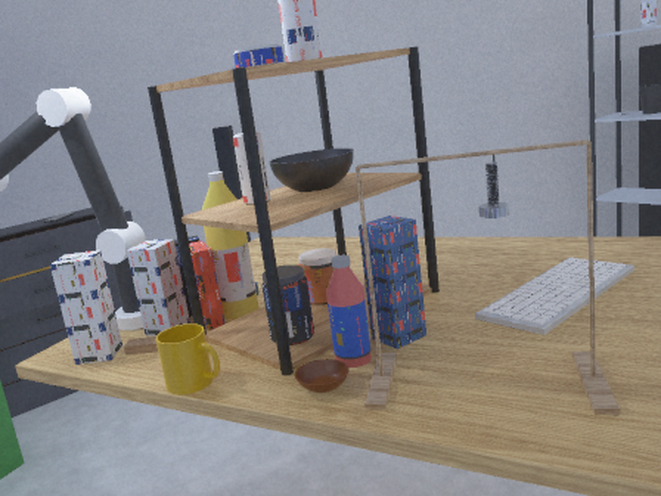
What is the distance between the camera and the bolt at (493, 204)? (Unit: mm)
about 817 millimeters

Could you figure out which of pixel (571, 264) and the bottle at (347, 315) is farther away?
pixel (571, 264)

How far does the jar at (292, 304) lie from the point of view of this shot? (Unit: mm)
about 1043 millimeters

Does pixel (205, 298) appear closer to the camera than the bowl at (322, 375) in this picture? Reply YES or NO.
NO

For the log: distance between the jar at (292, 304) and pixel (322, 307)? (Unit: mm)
about 194 millimeters

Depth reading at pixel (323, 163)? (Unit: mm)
about 1113 millimeters

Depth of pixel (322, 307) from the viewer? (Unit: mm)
about 1230 millimeters

